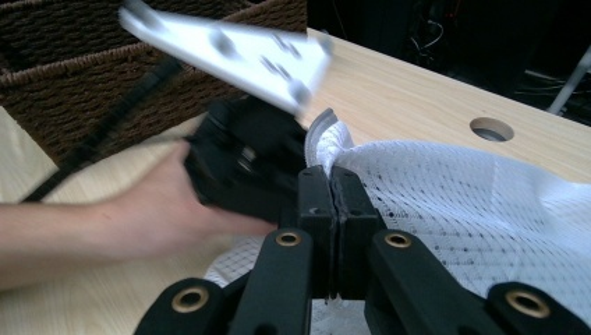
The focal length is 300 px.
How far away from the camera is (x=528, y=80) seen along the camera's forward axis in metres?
1.561

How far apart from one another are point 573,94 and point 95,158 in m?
1.870

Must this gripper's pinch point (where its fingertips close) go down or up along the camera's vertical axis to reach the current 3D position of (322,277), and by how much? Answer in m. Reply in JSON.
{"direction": "down", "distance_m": 0.021}

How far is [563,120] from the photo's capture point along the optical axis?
0.376 meters

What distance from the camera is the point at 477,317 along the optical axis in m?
0.047

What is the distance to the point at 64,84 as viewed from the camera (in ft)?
0.988

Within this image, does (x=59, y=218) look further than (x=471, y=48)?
No

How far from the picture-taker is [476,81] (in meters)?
1.469

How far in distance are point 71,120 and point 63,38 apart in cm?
25.3

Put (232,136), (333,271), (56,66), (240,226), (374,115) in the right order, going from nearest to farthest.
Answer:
1. (333,271)
2. (232,136)
3. (240,226)
4. (56,66)
5. (374,115)

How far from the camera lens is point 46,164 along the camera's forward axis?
0.371m

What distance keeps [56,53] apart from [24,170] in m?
0.226

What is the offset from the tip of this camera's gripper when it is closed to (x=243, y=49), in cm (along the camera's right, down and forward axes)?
(-3.3, -6.1, 2.9)

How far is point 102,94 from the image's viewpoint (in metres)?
0.330

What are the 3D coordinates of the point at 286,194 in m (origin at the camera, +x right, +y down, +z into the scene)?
(-0.005, 0.015, 0.161)

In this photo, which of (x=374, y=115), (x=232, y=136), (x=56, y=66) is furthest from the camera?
(x=374, y=115)

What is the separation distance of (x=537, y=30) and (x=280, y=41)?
4.607 feet

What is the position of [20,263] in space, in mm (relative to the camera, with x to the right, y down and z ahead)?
(-175, 61, 192)

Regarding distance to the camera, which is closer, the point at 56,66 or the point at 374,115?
the point at 56,66

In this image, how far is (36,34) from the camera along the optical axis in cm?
46.0

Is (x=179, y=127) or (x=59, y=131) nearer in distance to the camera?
(x=59, y=131)

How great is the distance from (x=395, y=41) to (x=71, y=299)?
4.666ft

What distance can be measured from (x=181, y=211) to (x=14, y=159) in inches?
13.77

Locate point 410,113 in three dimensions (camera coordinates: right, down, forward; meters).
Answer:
(0.154, -0.071, 0.403)

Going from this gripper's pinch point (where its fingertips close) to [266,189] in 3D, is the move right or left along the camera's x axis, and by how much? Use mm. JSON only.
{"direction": "left", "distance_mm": 23}

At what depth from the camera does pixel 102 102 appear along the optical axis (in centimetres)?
33.5

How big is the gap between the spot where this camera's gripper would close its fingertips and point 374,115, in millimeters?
318
